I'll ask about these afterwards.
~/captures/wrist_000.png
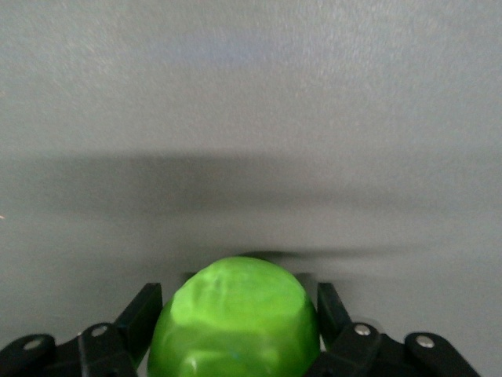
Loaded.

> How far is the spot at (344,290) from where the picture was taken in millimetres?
157 millimeters.
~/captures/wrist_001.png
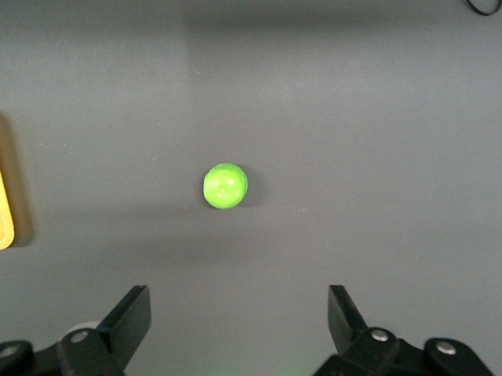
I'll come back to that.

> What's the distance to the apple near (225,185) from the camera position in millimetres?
493 millimeters.
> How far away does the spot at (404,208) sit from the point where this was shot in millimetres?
567 millimeters.
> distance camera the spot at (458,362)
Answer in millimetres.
89 millimeters.
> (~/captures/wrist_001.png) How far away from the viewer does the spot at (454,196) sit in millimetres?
561 millimeters.
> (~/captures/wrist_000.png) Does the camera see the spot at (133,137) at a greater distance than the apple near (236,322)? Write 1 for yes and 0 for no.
1
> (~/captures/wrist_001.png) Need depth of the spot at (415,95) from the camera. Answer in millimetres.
522 millimeters.
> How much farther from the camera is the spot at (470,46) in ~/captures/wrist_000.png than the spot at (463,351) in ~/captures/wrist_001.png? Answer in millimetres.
35 millimeters.
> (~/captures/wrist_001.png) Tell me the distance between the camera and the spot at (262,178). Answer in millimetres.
556 millimeters.
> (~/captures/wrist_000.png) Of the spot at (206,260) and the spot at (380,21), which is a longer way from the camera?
The spot at (206,260).
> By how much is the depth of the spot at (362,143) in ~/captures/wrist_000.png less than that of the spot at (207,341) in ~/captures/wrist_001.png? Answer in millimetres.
495 millimeters.
